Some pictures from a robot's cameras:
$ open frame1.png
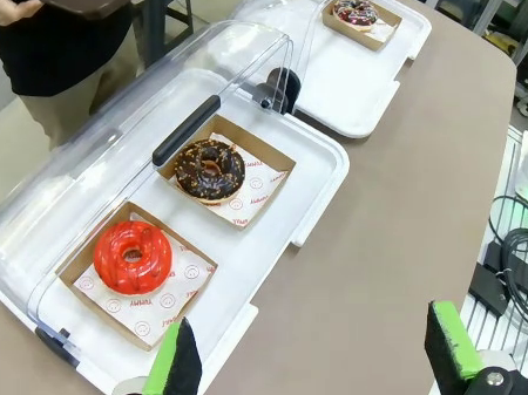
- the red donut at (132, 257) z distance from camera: 479 mm.
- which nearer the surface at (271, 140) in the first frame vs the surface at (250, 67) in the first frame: The surface at (250, 67) in the first frame.
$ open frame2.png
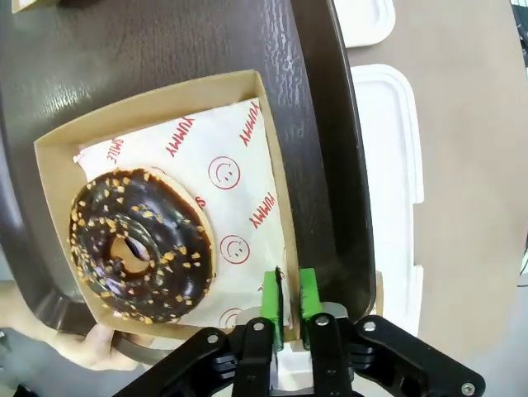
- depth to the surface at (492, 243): 390 mm.
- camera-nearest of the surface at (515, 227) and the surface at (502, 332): The surface at (515, 227).
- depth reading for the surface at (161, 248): 141 mm.
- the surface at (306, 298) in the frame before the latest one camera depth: 519 mm.
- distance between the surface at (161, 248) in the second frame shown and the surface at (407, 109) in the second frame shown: 318 mm.
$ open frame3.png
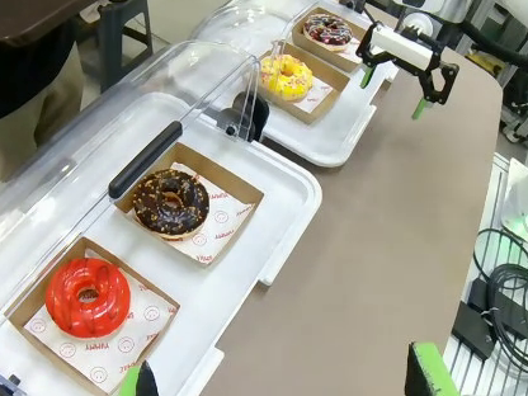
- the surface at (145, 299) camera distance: 494 mm.
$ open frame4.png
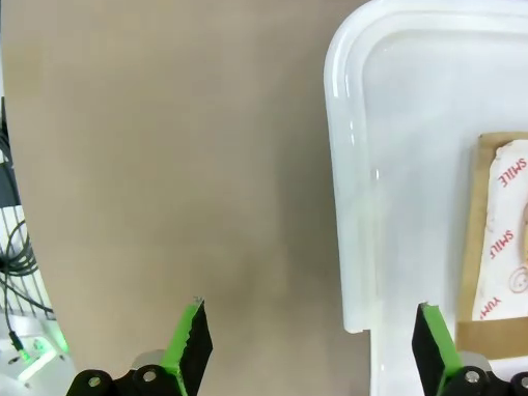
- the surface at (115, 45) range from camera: 212 mm.
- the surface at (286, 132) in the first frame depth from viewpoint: 628 mm.
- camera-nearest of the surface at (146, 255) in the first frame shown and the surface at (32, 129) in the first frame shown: The surface at (146, 255) in the first frame shown.
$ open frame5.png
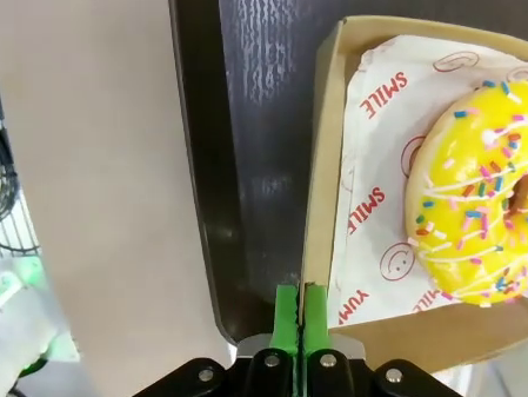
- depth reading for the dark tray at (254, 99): 414 mm.
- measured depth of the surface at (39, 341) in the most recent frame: 671 mm.
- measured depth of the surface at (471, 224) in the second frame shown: 384 mm.
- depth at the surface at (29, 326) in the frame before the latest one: 474 mm.
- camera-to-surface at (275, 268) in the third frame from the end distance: 533 mm.
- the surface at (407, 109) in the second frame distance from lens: 322 mm.
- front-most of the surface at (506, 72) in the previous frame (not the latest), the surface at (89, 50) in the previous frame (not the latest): The surface at (506, 72) in the previous frame (not the latest).
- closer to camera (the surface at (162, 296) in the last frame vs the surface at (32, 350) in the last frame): The surface at (162, 296) in the last frame.
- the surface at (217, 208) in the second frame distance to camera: 154 mm.
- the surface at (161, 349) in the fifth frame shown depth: 554 mm.
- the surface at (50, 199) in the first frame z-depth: 348 mm.
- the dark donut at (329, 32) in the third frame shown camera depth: 823 mm.
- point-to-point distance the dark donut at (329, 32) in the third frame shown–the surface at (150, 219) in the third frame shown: 515 mm.
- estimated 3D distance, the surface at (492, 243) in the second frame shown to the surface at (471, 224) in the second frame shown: 69 mm.
